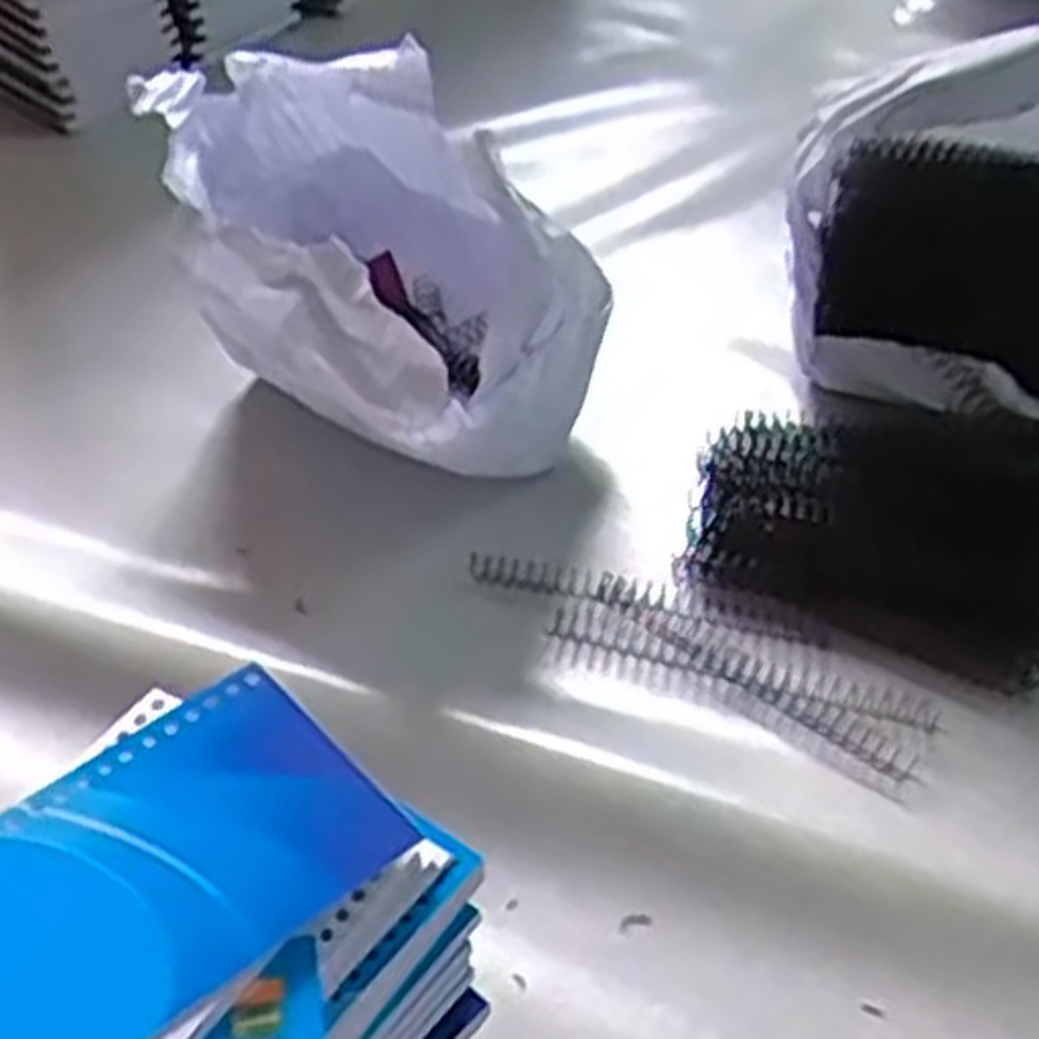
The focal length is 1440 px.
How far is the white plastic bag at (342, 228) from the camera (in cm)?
63.0
